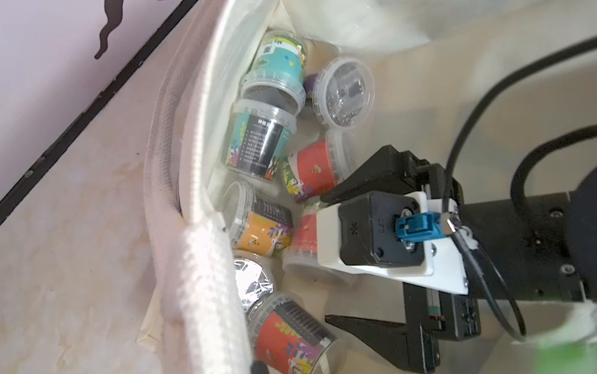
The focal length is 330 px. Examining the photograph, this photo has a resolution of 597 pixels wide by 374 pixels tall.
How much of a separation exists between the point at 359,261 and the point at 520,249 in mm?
104

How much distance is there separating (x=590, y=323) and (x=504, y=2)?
0.204 meters

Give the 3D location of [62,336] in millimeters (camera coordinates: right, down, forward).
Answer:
(-297, 177, 365)

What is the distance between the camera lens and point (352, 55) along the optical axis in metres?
0.344

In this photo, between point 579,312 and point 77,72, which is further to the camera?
point 77,72

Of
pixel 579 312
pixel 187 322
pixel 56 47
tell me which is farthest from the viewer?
pixel 56 47

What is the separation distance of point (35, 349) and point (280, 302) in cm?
33.5

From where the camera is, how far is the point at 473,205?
237mm

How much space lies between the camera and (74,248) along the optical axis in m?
0.391

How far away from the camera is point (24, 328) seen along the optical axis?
369 millimetres

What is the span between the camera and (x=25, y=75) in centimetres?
37.0

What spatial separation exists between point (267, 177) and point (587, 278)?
23.1cm

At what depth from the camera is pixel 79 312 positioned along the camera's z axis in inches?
14.64

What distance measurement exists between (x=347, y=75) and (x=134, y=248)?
0.309m

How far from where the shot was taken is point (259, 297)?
12.10 inches

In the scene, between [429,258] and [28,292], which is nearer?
[429,258]

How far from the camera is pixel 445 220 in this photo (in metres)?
0.194

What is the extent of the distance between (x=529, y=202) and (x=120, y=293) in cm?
40.0

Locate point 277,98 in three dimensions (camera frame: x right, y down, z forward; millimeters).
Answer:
(-22, -78, 318)

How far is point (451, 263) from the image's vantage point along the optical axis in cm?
20.9

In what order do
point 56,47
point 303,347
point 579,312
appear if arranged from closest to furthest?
1. point 579,312
2. point 303,347
3. point 56,47

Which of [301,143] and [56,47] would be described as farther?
[56,47]

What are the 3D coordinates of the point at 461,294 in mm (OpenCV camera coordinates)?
(94, 61, 220)
